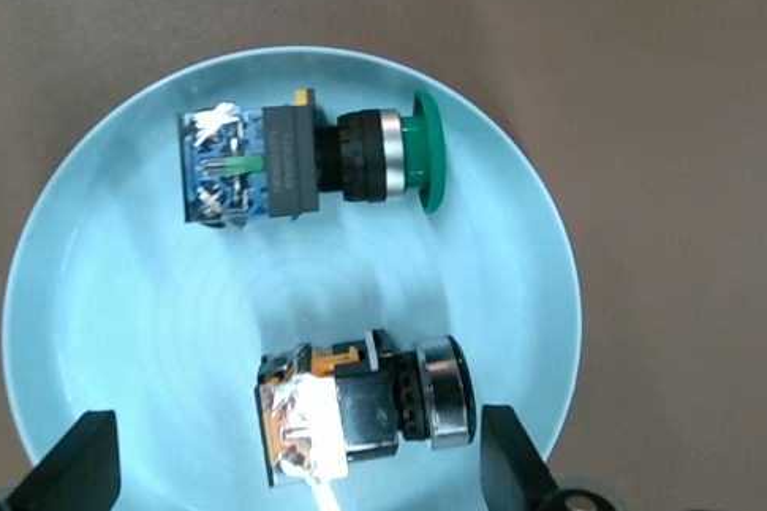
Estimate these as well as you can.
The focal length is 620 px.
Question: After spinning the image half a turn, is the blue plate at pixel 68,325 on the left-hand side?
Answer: no

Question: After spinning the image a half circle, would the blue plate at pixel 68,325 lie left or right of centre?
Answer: right

